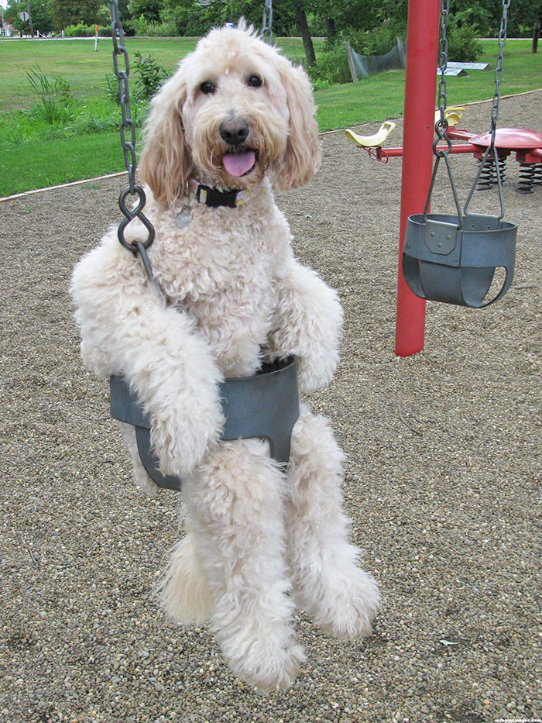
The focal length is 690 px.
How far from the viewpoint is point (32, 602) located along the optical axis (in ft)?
8.54

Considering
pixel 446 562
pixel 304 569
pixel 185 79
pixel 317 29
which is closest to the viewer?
pixel 185 79

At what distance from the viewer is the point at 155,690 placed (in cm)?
224

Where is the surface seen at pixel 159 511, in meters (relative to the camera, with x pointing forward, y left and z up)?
(3.10, 0.50, -0.68)

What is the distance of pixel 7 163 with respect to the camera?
9.52 meters

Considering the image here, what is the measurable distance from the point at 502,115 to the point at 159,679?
12588mm

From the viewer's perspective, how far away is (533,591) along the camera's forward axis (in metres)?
2.57

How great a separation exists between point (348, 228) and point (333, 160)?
3.43m

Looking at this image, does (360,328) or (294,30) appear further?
(294,30)

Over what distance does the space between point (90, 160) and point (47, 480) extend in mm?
7433

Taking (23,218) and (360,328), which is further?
(23,218)

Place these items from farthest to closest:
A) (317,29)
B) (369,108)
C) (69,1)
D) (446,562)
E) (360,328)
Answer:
1. (69,1)
2. (317,29)
3. (369,108)
4. (360,328)
5. (446,562)

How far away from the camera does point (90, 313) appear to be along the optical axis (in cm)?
159

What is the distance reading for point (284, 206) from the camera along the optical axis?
7.47 meters

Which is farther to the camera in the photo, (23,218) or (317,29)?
(317,29)

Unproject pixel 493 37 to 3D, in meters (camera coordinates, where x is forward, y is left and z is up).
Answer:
(46.94, -15.25, 22.18)

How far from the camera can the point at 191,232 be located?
5.27 feet

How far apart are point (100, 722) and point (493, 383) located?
286 centimetres

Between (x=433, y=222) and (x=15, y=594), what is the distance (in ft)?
6.99

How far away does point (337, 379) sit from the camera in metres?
4.20

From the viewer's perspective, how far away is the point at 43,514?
3100mm

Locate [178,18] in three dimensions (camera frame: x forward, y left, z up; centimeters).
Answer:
(3325, 449, 1661)

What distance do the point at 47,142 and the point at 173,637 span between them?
10.5 meters
